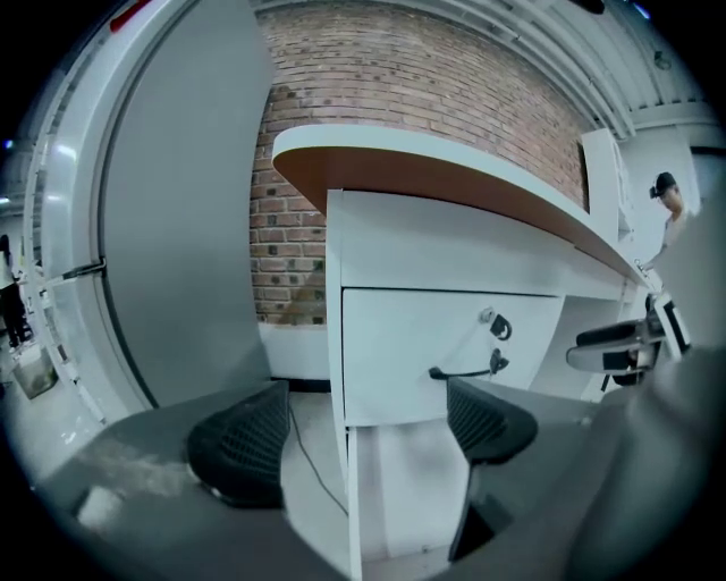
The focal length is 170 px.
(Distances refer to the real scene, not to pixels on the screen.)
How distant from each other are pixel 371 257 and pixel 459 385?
10.4 centimetres

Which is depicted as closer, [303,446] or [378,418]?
[378,418]

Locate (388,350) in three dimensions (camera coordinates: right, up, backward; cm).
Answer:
(1.9, -5.3, -15.8)

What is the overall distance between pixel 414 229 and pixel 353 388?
0.166 meters

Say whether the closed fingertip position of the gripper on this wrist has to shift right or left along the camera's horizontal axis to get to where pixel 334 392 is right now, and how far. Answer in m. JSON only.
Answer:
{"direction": "left", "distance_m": 0.045}

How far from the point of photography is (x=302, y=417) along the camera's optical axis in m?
0.619

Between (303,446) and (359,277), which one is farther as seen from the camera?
(303,446)

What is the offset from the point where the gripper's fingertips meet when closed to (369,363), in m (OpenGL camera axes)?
(-0.007, -0.015, -0.051)

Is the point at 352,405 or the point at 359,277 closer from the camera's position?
the point at 359,277

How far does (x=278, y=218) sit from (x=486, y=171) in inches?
27.14

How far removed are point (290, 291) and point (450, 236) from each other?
2.152 ft

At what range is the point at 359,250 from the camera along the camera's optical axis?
130 mm

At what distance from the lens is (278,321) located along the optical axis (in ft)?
2.274

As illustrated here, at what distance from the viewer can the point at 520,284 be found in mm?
150

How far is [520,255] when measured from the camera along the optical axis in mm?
140

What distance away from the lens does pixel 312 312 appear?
69.6cm

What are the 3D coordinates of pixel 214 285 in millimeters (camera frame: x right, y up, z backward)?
(-413, 25, -370)

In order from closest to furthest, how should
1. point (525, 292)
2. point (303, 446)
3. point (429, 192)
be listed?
1. point (429, 192)
2. point (525, 292)
3. point (303, 446)

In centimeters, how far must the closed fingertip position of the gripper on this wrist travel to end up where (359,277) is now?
7.4

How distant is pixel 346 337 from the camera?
0.494 ft

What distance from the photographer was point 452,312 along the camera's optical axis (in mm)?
152

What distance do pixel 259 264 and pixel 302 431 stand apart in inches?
27.37

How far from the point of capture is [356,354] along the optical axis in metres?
0.157

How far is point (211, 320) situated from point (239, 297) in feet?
0.515

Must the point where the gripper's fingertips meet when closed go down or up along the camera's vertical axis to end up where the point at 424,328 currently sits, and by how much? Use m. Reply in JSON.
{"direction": "up", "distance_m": 0.021}

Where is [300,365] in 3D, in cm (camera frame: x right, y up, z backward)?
(-31.3, -32.7, -72.0)

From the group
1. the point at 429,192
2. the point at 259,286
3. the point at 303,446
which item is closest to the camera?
the point at 429,192
